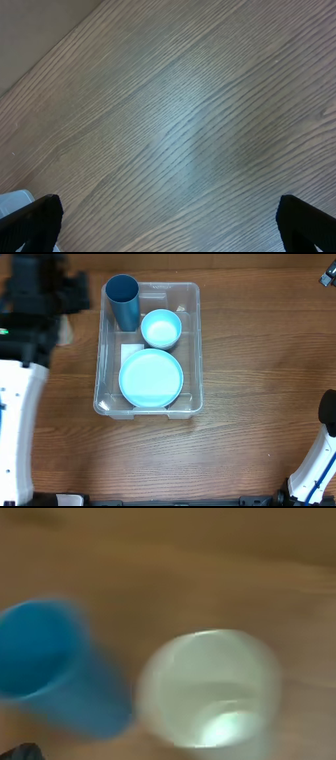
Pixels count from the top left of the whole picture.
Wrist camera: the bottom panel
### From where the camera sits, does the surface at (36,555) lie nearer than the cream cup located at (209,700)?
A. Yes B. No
B

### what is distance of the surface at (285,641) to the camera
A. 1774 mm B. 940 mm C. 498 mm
C

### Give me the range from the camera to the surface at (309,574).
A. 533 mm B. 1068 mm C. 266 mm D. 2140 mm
A

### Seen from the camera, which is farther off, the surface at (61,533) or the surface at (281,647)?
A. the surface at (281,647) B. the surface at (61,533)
B

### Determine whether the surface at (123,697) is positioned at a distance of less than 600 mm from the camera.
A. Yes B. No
A

